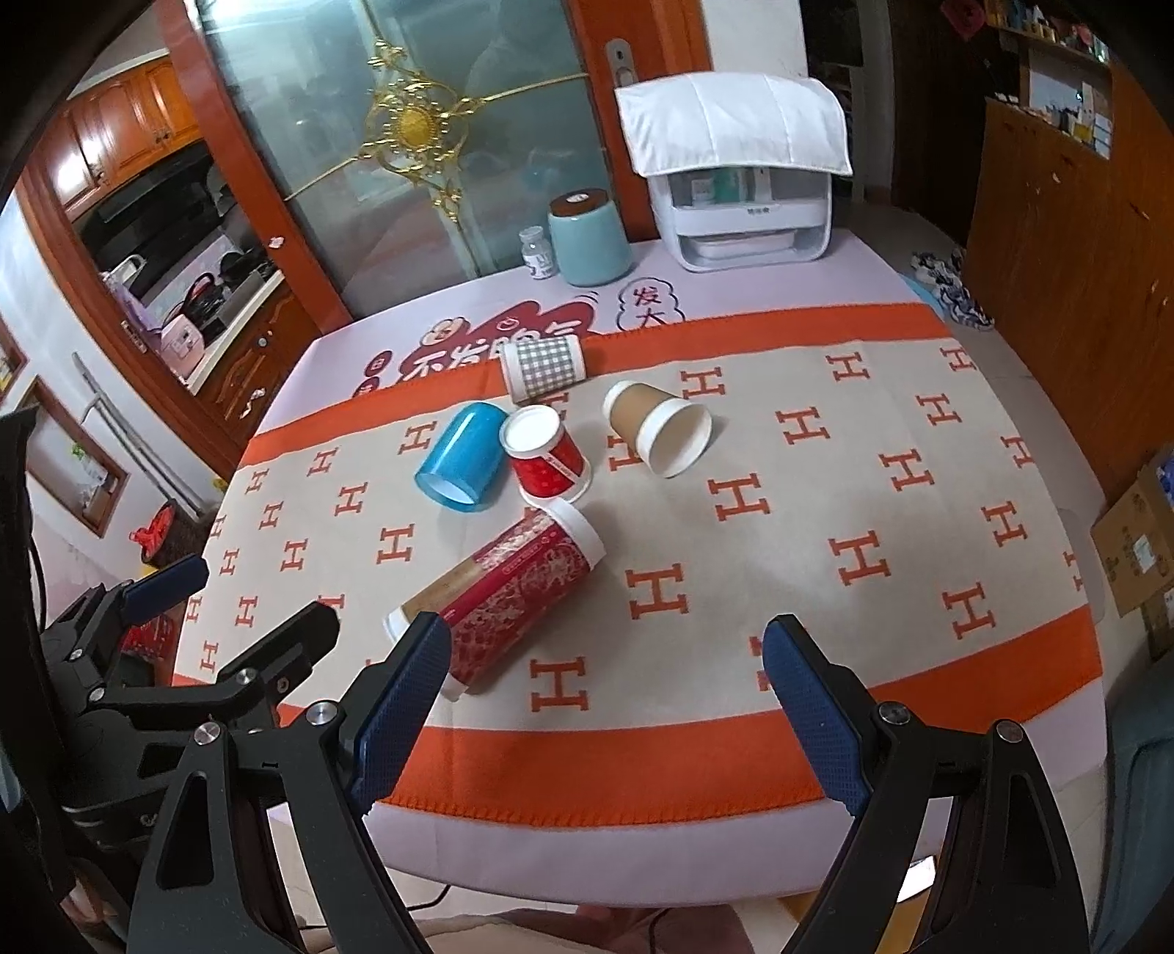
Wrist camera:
If the brown paper cup at (x=657, y=426) were turned to face toward the blue cup at (x=463, y=459), which way would it face in the image, left or right?
1. right
2. left
Answer: 2
Cropping away the lower part of the picture bit by bit, which of the grey checked cup at (x=545, y=368) or the tall red patterned cup at (x=507, y=591) is the last to remain?
1. the tall red patterned cup
2. the grey checked cup
Answer: 2
Trimming the image upward from its lower edge, which of the grey checked cup at (x=545, y=368) or the tall red patterned cup at (x=507, y=591) is the first to be trimmed off?
1. the grey checked cup
2. the tall red patterned cup
Answer: 2
